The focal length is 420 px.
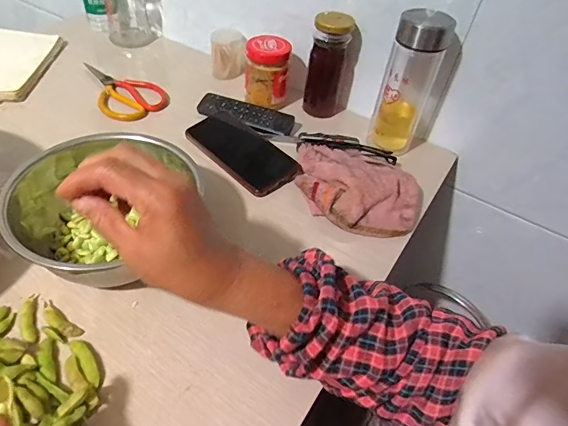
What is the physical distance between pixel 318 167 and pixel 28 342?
377 mm

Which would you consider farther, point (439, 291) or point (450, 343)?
point (439, 291)

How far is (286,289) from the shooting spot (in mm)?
332

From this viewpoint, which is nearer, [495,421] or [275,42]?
[495,421]

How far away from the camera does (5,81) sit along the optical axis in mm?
647

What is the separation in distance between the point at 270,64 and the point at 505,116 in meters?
0.338

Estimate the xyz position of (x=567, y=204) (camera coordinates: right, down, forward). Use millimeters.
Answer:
(405, -13, 627)

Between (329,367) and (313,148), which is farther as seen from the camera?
(313,148)

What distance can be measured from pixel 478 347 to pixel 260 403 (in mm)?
182

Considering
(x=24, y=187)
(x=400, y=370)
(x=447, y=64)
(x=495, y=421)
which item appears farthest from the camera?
(x=447, y=64)

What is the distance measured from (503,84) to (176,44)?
0.607 metres

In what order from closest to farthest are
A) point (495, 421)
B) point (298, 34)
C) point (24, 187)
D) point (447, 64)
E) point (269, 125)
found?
point (495, 421) → point (24, 187) → point (447, 64) → point (269, 125) → point (298, 34)

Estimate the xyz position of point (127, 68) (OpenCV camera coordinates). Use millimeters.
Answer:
(-343, -315, 900)

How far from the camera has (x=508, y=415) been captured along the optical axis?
30.7 centimetres

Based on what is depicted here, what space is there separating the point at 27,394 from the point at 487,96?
0.625 m

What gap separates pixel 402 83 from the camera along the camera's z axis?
55.6cm

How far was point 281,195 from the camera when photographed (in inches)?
21.18

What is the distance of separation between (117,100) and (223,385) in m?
0.481

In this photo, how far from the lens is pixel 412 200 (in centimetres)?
52.7

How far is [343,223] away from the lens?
1.652 feet

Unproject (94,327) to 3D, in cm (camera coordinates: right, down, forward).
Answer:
(-18.0, 10.8, 38.9)

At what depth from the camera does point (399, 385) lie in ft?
1.148

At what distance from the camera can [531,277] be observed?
2.369 feet
